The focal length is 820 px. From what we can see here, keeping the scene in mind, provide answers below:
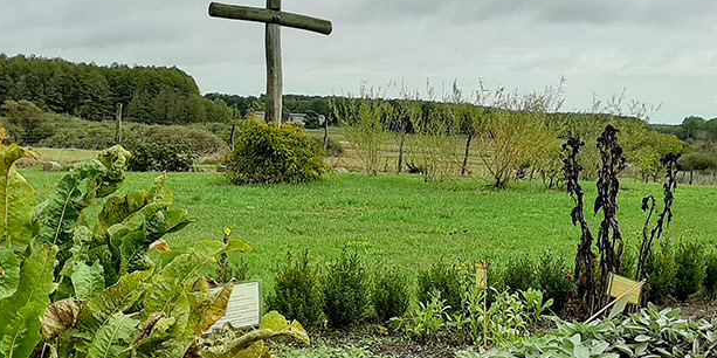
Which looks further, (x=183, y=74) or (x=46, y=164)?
(x=183, y=74)

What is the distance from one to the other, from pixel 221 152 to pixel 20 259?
18.2 meters

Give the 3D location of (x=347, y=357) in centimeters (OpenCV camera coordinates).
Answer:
(-5, 86, 390)

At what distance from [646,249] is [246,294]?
263 cm

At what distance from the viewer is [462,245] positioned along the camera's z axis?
7.91 metres

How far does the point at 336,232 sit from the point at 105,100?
36.8ft

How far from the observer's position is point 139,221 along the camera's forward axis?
6.75 feet

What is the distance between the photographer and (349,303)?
4600 mm

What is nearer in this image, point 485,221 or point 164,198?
point 164,198

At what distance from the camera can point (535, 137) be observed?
15075 mm

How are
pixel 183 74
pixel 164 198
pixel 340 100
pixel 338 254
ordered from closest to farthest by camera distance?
1. pixel 164 198
2. pixel 338 254
3. pixel 340 100
4. pixel 183 74

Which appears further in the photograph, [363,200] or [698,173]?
[698,173]

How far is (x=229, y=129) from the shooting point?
21047mm

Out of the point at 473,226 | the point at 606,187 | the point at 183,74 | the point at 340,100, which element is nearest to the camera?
the point at 606,187

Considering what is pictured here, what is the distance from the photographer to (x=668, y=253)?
221 inches

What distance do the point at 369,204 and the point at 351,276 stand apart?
640cm

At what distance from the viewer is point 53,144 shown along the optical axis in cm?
1627

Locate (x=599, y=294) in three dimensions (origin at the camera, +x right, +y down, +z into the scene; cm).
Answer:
(140, 67, 469)

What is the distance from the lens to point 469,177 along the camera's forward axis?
54.8 ft

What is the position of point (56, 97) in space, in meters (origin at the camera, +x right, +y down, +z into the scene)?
(-6.21, -1.66, 17.14)

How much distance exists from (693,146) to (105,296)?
79.3ft

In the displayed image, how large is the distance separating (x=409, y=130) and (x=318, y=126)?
6.21 meters

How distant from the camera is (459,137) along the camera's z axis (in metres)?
16.0
